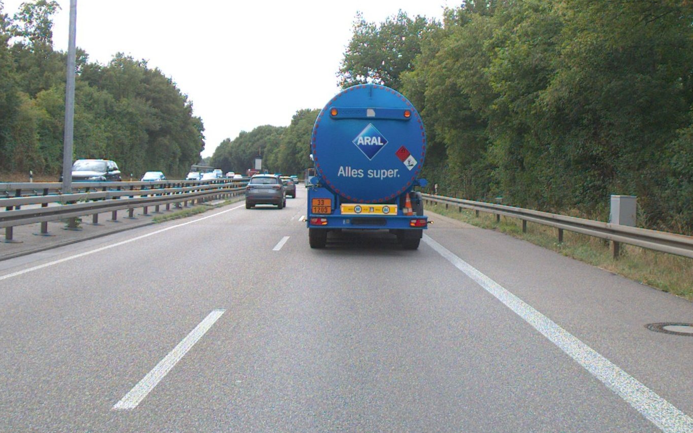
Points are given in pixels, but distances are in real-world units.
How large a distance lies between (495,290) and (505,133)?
28575 millimetres

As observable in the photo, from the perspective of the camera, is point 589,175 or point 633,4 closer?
point 633,4

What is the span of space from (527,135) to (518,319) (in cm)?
2766

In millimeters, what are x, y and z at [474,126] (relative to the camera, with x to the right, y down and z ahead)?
(7710, -5153, 48684)

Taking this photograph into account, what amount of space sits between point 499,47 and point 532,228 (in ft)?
27.9

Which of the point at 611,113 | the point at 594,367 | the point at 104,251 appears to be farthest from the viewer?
the point at 611,113

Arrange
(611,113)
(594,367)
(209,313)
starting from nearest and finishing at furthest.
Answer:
(594,367) < (209,313) < (611,113)

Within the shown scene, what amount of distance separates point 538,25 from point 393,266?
1833 centimetres

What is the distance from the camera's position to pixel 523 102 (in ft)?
91.7

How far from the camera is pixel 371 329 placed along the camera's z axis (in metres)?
8.64

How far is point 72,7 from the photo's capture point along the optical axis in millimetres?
22672

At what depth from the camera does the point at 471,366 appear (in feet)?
22.7

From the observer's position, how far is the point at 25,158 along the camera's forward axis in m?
65.1

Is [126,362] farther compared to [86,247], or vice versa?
[86,247]

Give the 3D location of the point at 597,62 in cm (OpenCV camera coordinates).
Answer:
(749, -438, 2400)

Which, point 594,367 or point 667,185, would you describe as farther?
point 667,185

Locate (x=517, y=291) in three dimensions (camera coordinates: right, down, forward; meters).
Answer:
(2.45, 1.02, 11.71)

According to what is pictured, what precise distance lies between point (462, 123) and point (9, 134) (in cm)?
3494

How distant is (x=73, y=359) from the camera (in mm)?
7024

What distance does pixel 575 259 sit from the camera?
1643 cm

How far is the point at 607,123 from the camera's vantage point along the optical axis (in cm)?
2411

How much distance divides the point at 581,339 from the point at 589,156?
19.9m

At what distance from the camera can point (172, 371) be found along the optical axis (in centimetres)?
665
